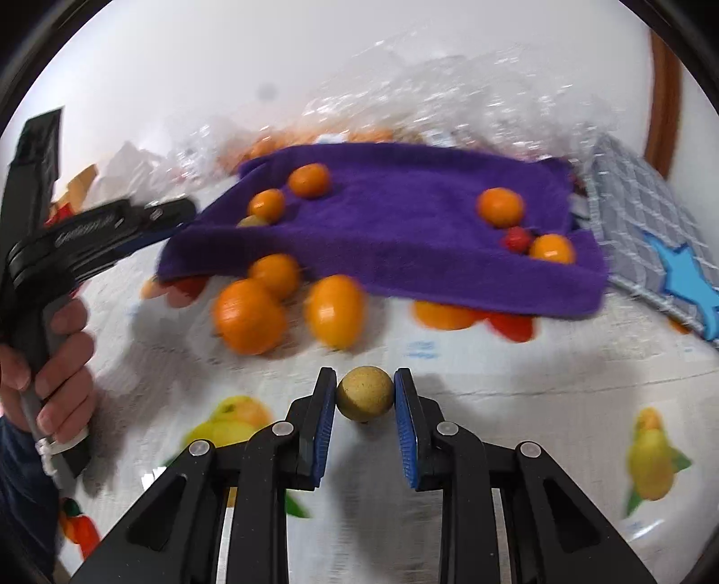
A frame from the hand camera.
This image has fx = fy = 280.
1. what's the real distance the spot at pixel column 152, row 153 to the spot at pixel column 523, row 298
Round it.
roughly 83 centimetres
2. what's the real distance the purple towel at column 404, row 215 to the small round tan fruit at column 365, row 395
Round it.
roughly 17 centimetres
3. what's the real distance the spot at pixel column 589, row 365 to the spot at pixel column 538, row 329
Round it.
roughly 4 centimetres
4. what's the real distance the spot at pixel column 139, row 376 to the spot at pixel column 406, row 283
Round it.
roughly 20 centimetres
